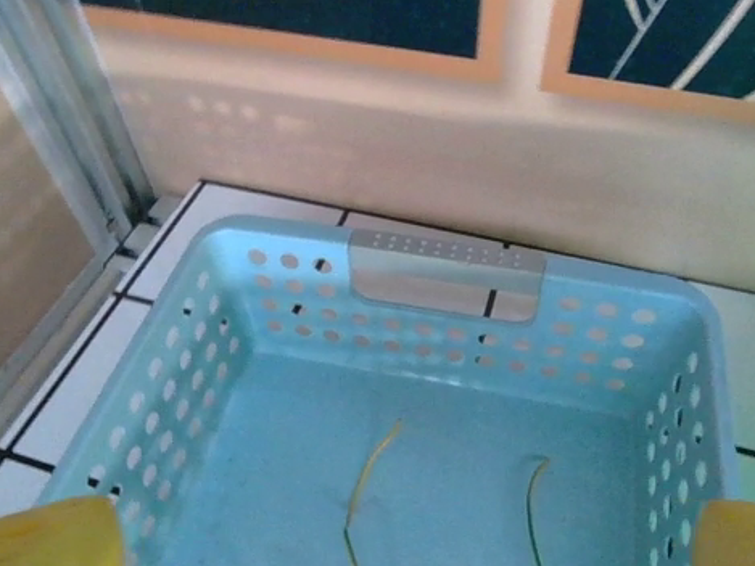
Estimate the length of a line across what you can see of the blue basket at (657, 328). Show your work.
Physical span ≈ 21.5 cm
Edges: (70, 448), (733, 448)
Span in the image = 733 - 70 = 663 px
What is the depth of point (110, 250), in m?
0.414
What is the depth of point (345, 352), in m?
0.309
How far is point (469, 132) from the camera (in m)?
0.325
